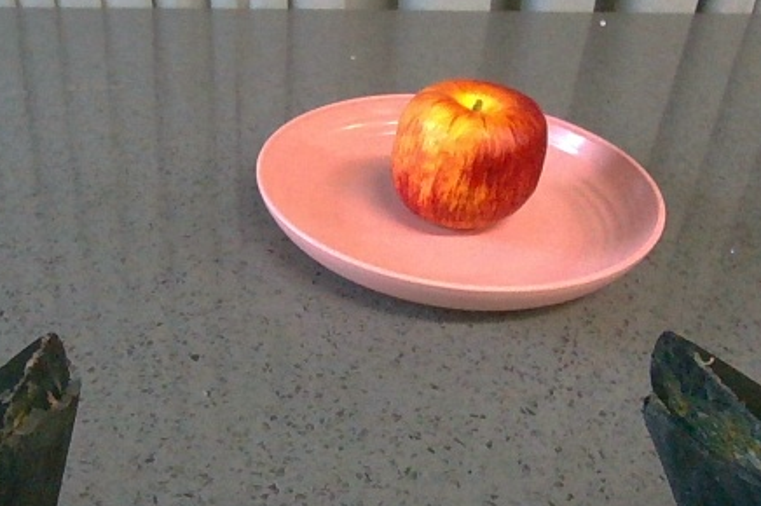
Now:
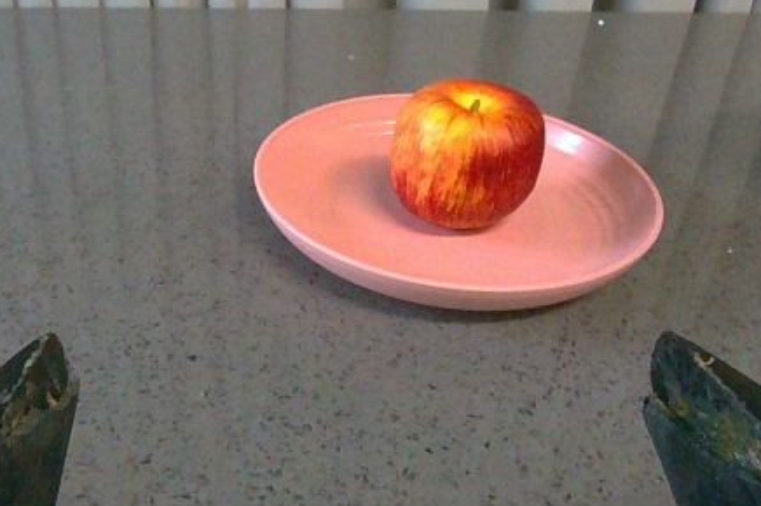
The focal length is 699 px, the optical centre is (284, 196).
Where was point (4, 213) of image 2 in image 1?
[7, 212]
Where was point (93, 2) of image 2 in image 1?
[95, 2]
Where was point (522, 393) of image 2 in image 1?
[524, 393]
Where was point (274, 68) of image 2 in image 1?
[276, 68]
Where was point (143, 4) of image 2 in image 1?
[146, 4]
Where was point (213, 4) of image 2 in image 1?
[215, 4]
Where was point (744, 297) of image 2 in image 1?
[746, 298]
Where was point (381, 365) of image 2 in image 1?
[383, 365]
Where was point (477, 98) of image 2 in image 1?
[479, 98]
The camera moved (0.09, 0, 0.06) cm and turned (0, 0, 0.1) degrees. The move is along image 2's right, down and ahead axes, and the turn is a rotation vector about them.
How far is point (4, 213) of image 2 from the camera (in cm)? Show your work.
In image 1: (7, 212)
Lens distortion: small
Corrected for the turn = (7, 212) rotated by (0, 0, -0.1) degrees = (7, 212)
Parallax in x = 7 − 4 = 3 px, too small to triangulate
Estimated depth ≈ 35.7 cm
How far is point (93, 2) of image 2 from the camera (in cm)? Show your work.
In image 1: (95, 2)
Lens distortion: small
Corrected for the turn = (95, 2) rotated by (0, 0, -0.1) degrees = (95, 2)
Parallax in x = 95 − 93 = 2 px, too small to triangulate
Estimated depth ≈ 71.4 cm
